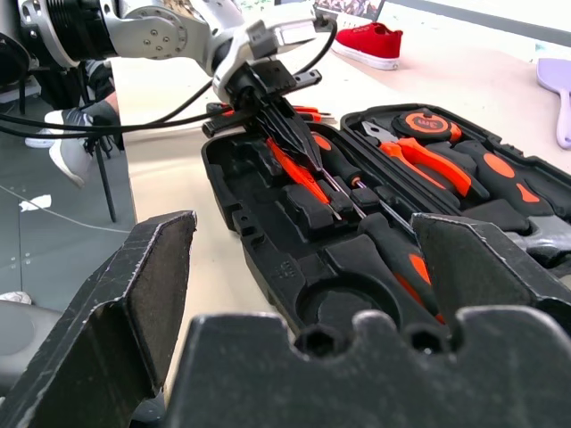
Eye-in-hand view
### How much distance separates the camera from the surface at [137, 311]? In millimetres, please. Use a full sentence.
In this image, the depth of the surface at [137, 311] is roughly 62 millimetres.

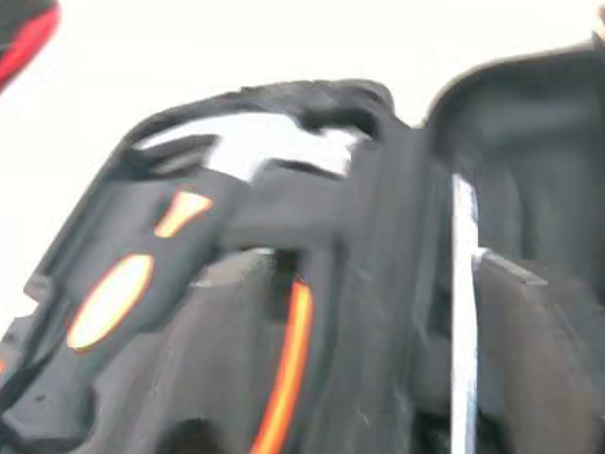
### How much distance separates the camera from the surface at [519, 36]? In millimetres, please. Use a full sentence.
In this image, the depth of the surface at [519, 36] is roughly 238 millimetres.

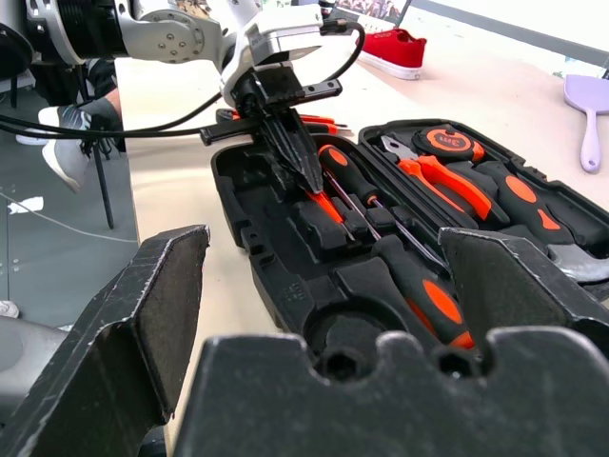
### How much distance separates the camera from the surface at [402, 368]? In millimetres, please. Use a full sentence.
In this image, the depth of the surface at [402, 368] is roughly 48 millimetres.

